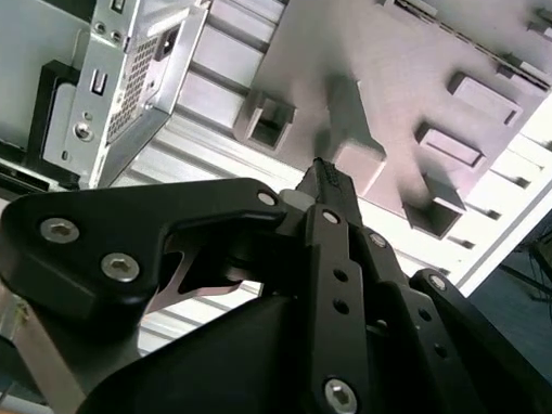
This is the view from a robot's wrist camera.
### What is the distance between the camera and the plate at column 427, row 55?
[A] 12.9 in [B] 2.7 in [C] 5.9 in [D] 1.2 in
A

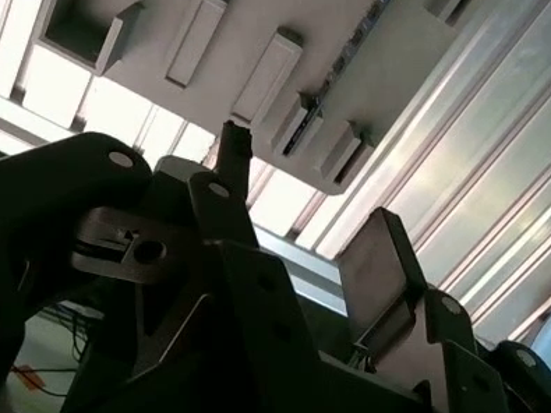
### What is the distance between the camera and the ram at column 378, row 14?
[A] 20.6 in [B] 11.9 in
B

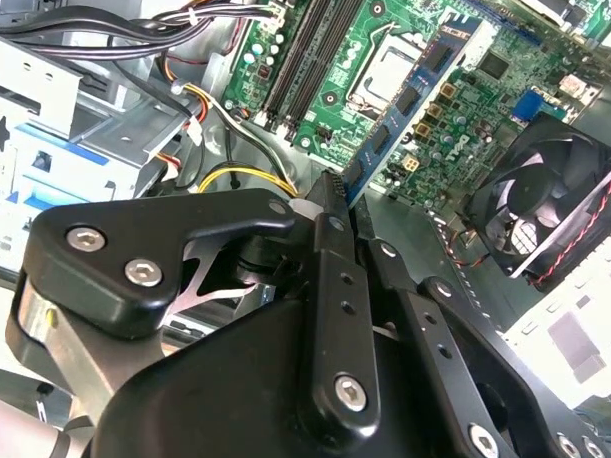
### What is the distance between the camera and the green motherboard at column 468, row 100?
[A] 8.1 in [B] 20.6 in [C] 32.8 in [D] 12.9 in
D

